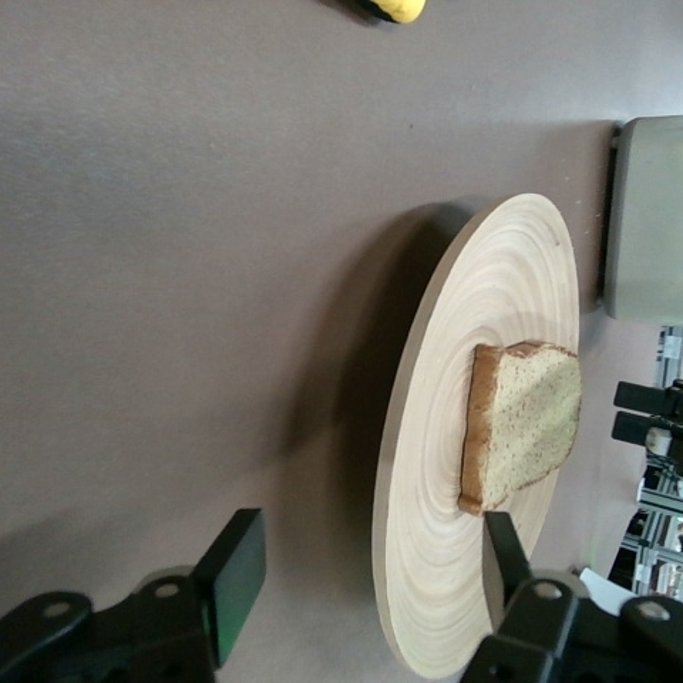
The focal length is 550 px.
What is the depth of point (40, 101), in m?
0.141
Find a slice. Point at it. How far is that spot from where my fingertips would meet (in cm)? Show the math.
Where the fingertips would meet: pixel (372, 556), depth ≈ 16.4 cm
Slice: pixel (524, 392), depth ≈ 39.0 cm
Ahead = object depth - fingertip depth = 39.0 - 16.4 = 22.6 cm
Right of the fingertips ≈ 9.3 cm
Down from the fingertips ≈ -3.1 cm
Straight-line distance = √(ahead² + right² + down²) = √(22.6² + 9.3² + (-3.1)²) = 24.6 cm
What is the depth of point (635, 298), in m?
0.677
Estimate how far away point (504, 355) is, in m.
0.356
